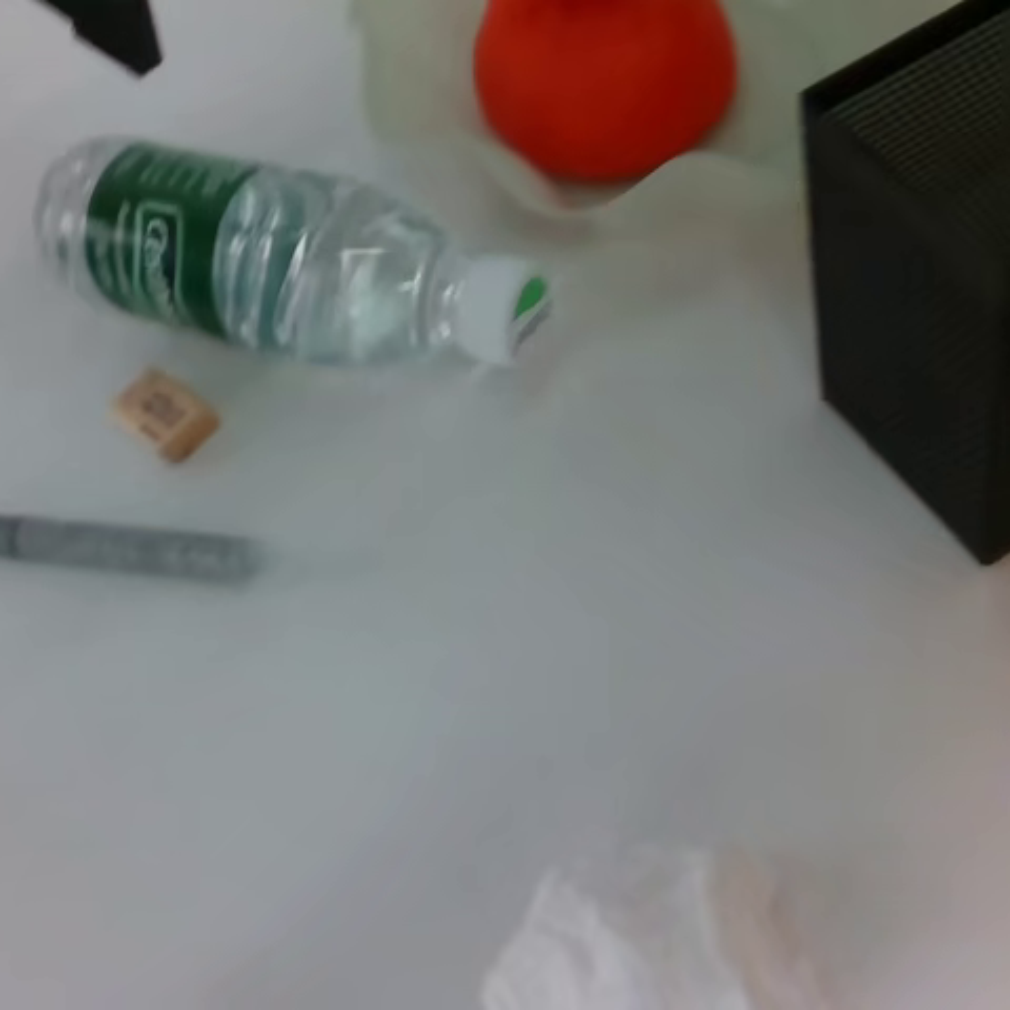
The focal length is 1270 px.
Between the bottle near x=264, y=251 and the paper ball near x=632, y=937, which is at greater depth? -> Probably the bottle.
